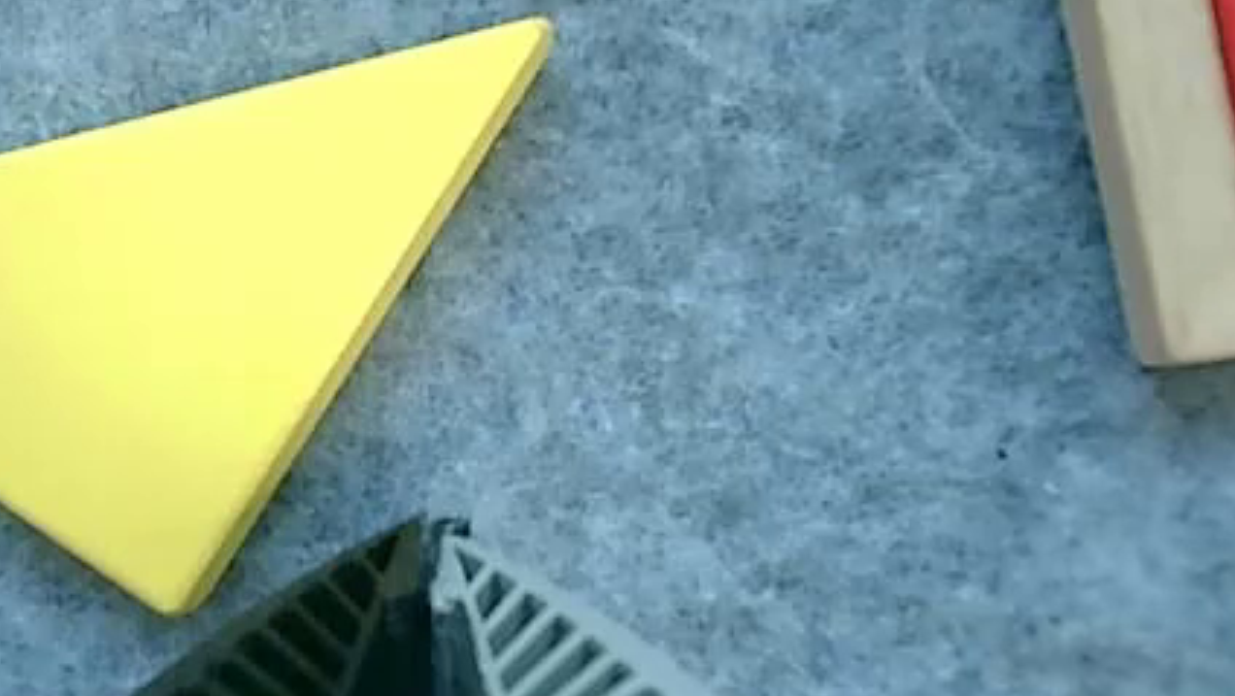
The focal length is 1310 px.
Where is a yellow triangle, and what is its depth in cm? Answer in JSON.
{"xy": [112, 318], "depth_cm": 12.4}
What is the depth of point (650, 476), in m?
0.127
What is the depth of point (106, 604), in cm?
13.2
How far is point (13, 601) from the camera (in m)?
0.133
